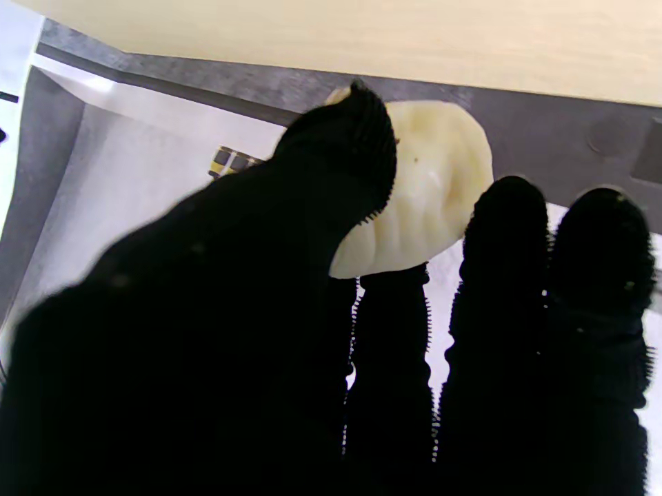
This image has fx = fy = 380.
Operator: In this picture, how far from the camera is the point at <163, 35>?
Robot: ~22.0 inches
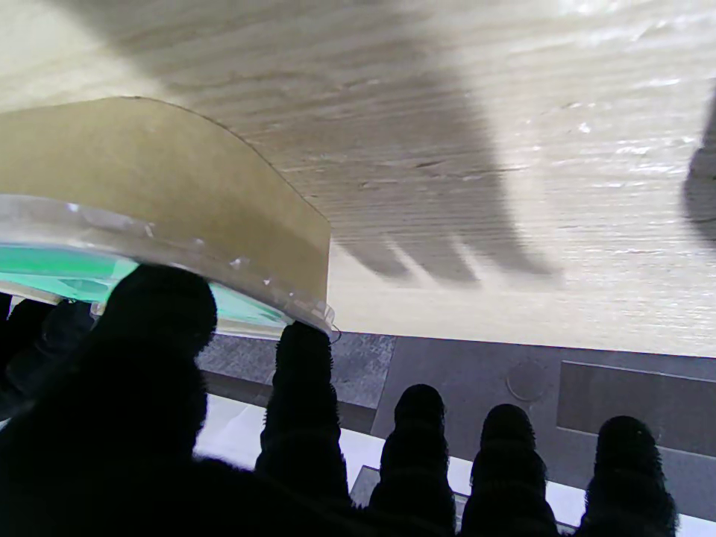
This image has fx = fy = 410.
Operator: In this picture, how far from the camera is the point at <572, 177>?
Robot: ~4.1 inches
